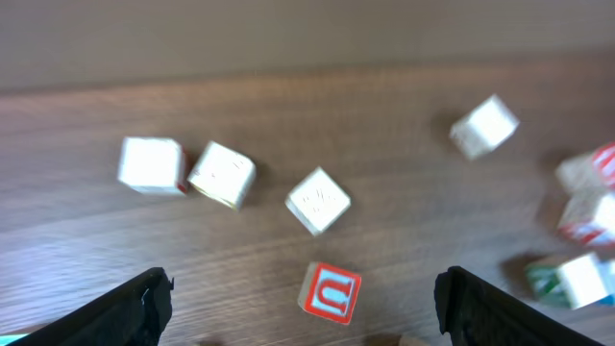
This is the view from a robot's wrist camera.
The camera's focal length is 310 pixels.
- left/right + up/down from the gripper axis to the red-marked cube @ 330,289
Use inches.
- Shift 0.6 in right and 2.9 in down.
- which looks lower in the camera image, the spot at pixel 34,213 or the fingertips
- The fingertips are lower in the camera image.
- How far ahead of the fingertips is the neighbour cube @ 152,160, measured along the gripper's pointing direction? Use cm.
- Something like 11.0 cm.
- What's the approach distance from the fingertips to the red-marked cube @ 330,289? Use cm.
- The red-marked cube @ 330,289 is 6.9 cm ahead.
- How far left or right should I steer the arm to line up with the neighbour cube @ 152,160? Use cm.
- It comes to 9.8 cm left.
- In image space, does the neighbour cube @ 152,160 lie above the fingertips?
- Yes.
